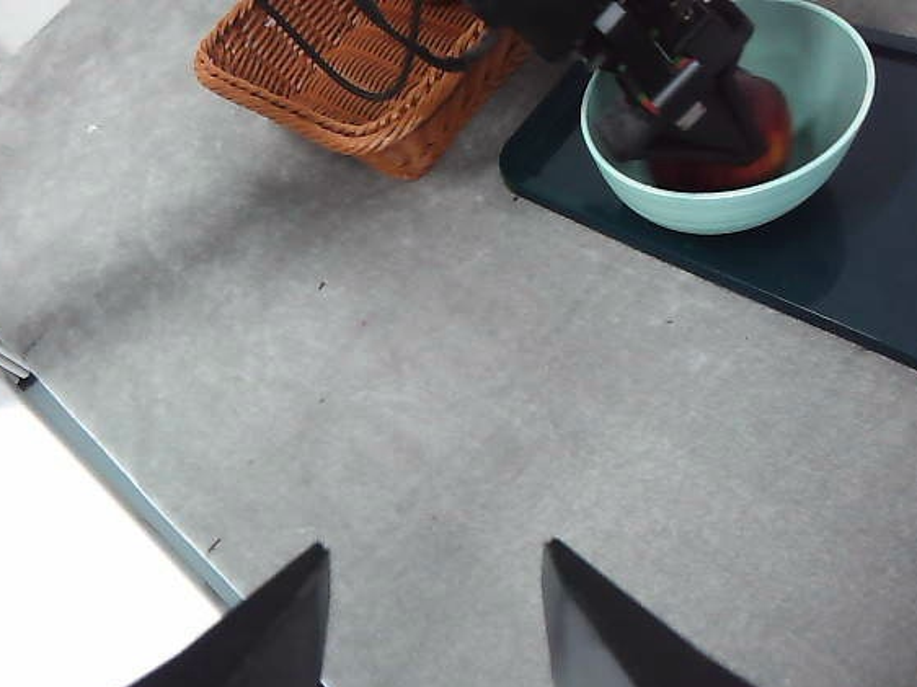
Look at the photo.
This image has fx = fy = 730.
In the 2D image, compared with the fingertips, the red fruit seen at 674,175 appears higher.
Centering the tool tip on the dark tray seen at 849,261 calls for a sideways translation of 184 mm right.
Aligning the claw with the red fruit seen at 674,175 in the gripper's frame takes 113 mm right and 40 mm up.
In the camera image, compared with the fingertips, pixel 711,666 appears lower.
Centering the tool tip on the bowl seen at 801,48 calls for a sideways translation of 169 mm right.
